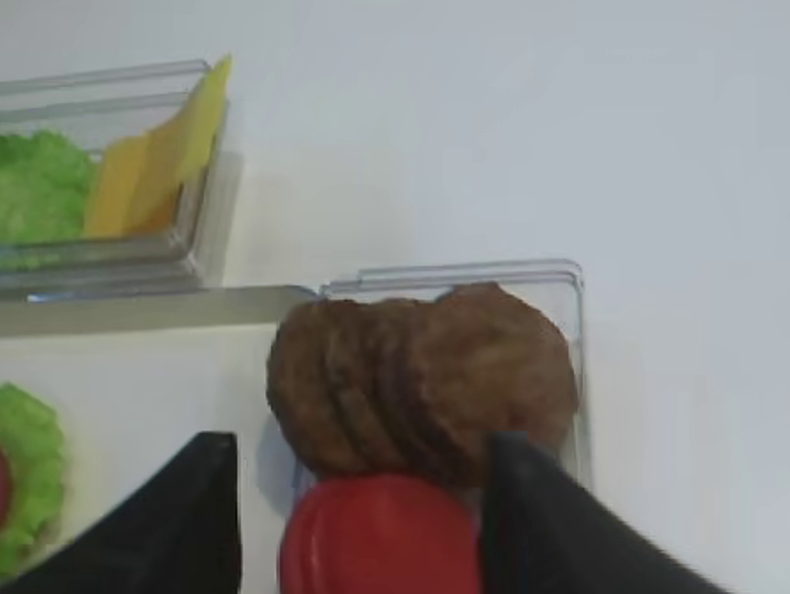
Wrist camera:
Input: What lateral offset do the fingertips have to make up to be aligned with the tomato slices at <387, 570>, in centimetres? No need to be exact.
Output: 1 centimetre to the right
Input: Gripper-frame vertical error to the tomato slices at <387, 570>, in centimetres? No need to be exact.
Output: 16 centimetres down
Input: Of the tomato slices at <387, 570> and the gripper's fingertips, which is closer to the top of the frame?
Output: The gripper's fingertips
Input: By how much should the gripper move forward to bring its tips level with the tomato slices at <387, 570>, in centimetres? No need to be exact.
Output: About 19 centimetres
